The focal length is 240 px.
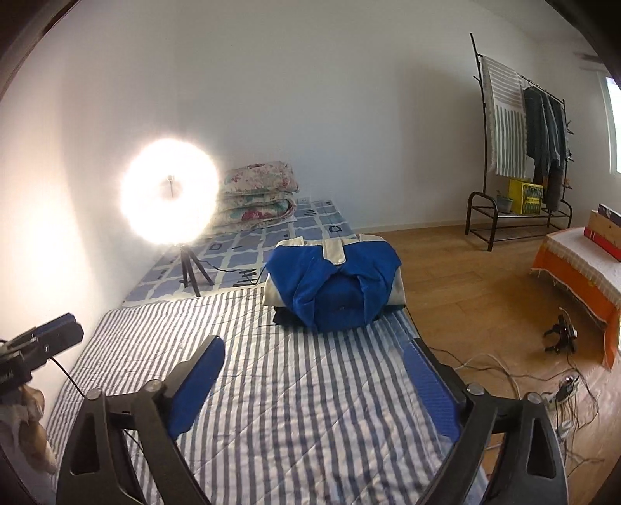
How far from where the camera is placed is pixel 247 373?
44.3cm

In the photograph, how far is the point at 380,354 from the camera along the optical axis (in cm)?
43.4

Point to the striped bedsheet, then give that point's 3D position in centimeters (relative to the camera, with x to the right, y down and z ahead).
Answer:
(311,389), at (0.2, 22.7, 39.2)

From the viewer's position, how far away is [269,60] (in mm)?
1263

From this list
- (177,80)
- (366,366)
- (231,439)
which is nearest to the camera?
(231,439)

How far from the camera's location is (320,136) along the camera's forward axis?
5.155 feet

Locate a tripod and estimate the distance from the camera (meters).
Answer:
(171, 198), 0.659 meters

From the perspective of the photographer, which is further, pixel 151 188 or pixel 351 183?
pixel 351 183

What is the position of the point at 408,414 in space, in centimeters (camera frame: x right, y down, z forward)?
(15.6, 24.1, 30.3)

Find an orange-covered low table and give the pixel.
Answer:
(578, 268)

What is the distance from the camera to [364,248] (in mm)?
607

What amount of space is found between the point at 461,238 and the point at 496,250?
320mm

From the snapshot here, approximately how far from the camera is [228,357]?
486 mm

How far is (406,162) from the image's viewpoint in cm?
169.3

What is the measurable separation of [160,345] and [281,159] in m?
1.485

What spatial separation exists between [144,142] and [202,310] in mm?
1071

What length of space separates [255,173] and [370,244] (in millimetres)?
843

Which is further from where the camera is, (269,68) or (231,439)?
(269,68)

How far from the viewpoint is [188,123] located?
1.409m

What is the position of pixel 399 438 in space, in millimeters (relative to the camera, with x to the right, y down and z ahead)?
(134, 262, 269)
